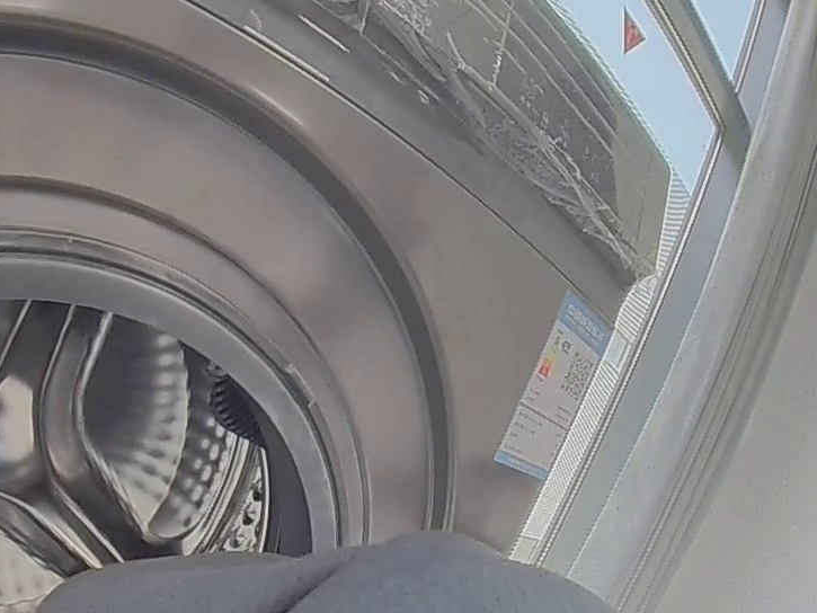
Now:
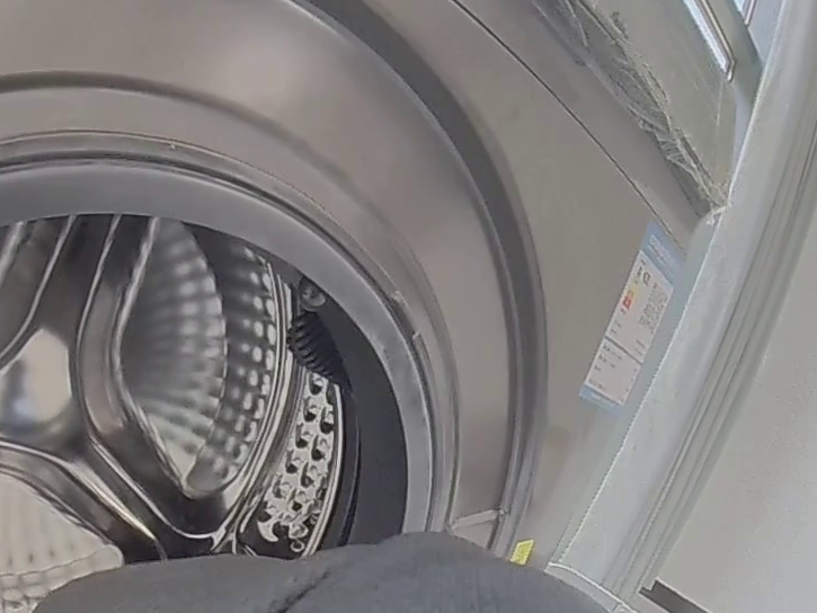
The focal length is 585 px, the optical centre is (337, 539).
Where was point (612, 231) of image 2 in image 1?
[525, 304]
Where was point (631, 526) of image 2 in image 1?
[614, 581]
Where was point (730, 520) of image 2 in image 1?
[715, 576]
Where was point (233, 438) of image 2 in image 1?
[200, 487]
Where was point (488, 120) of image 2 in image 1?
[383, 208]
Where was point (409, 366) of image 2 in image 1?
[310, 436]
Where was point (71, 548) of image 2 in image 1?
[37, 585]
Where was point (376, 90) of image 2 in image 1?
[269, 188]
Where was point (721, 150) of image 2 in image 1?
[647, 220]
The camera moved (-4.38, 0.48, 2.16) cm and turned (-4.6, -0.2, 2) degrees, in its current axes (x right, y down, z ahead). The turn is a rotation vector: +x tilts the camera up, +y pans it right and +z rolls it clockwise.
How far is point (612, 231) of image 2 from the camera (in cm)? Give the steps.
In image 1: (525, 304)
Lens distortion: too large to triangulate
Depth ≈ 26.5 cm
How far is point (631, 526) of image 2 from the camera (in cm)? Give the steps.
In image 1: (614, 581)
Lens distortion: too large to triangulate
Depth ≈ 184.0 cm
